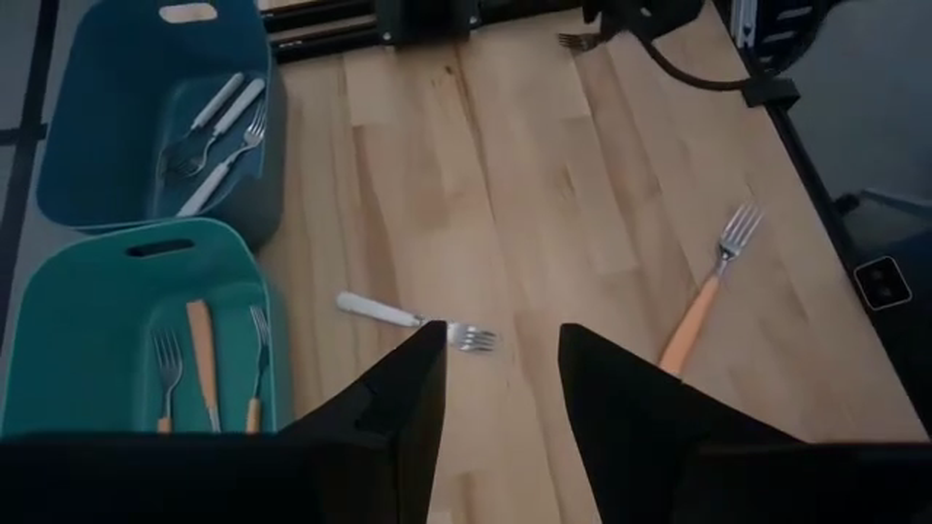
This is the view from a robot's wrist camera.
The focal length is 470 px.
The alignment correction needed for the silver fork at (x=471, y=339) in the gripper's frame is 0.4 inches left and 6.7 inches down.
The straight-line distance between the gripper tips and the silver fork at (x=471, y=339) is 14.2 inches.
